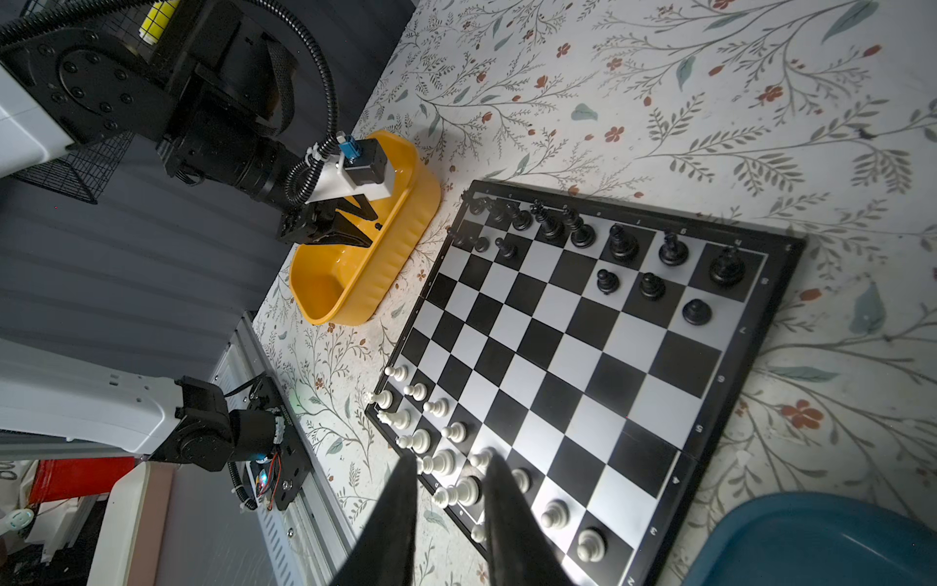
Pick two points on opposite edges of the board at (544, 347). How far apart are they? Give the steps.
True size ≈ 27.6 cm
Opposite edges: (421, 292), (723, 427)
Size in the image = √((723 - 421)² + (427 - 292)²) = 331 px
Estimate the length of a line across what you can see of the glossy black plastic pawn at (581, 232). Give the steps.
True size ≈ 3.4 cm
Opposite edges: (572, 209), (587, 246)
Size in the image = √((587 - 572)² + (246 - 209)²) = 40 px
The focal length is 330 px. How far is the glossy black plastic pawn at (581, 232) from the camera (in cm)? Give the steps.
Distance from the camera = focal length · true size / size in the image = 330 · 3.4 / 40 = 28.1 cm
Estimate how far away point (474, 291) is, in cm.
33.4
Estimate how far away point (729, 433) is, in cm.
20.5
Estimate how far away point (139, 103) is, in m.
0.24
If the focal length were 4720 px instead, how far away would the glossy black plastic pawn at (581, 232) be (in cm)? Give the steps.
Distance from the camera = focal length · true size / size in the image = 4720 · 3.4 / 40 = 401.2 cm
